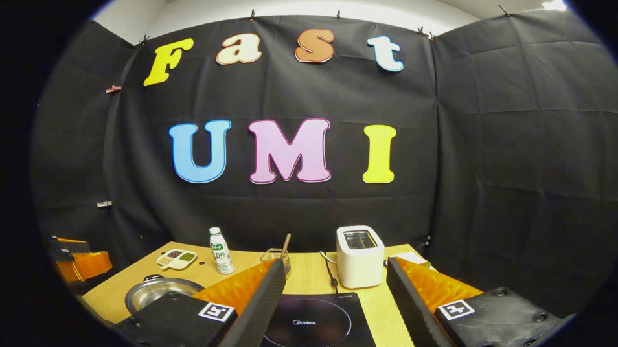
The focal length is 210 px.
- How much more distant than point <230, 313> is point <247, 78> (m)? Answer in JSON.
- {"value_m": 0.835}
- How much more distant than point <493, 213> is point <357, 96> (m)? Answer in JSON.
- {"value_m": 0.316}
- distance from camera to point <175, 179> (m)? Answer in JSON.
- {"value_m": 0.895}
